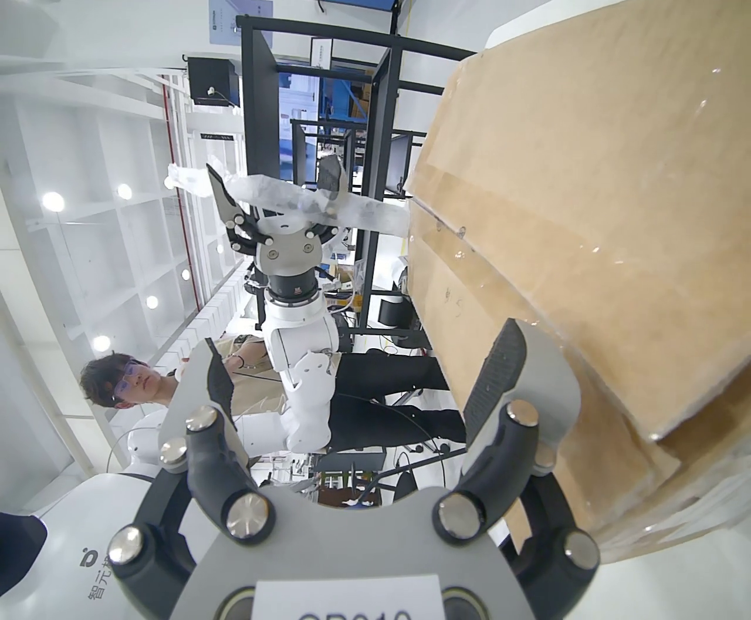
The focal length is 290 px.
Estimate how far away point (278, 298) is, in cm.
34.9
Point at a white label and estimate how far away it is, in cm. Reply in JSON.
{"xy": [392, 597], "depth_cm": 4.6}
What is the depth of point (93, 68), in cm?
269.1
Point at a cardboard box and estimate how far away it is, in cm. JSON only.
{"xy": [593, 214], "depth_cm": 10.1}
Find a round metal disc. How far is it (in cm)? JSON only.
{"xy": [126, 543], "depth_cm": 5.8}
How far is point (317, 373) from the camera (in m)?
0.412
